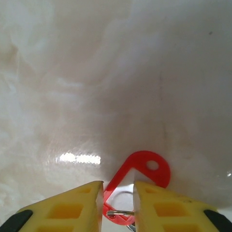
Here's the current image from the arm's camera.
To aim at the flat red plastic-headed key at pixel column 142, row 169, where should the TCP go, across and up or down? Answer in m.
=> 0.011 m to the right and 0.011 m up, roughly.
